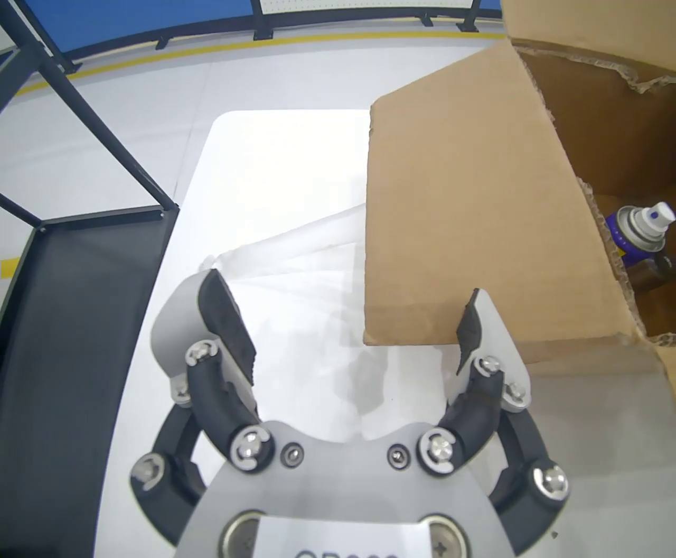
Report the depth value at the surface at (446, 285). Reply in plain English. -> Measured from the camera, the surface at (446, 285) is 0.142 meters away.
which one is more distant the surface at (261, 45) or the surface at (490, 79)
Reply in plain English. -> Of the two, the surface at (261, 45) and the surface at (490, 79), the farther is the surface at (261, 45).
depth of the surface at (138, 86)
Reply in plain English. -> The surface at (138, 86) sits 1.492 meters from the camera.
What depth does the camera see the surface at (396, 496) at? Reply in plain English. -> Along the camera's viewing axis, the surface at (396, 496) is 0.052 meters out.
